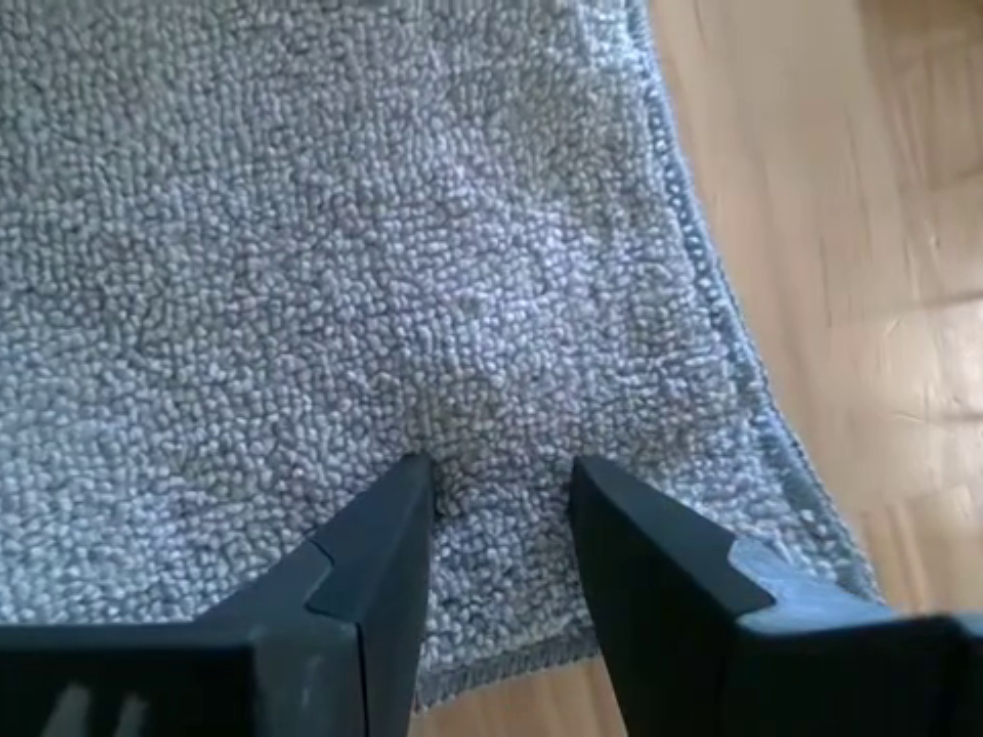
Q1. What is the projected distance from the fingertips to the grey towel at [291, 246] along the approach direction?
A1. 1.1 centimetres

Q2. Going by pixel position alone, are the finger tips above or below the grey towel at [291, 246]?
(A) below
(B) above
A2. (A) below

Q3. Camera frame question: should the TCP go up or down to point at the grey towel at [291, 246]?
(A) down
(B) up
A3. (B) up

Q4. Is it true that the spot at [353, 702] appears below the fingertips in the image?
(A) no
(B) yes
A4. (B) yes

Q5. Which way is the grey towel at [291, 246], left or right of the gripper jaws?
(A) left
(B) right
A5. (A) left

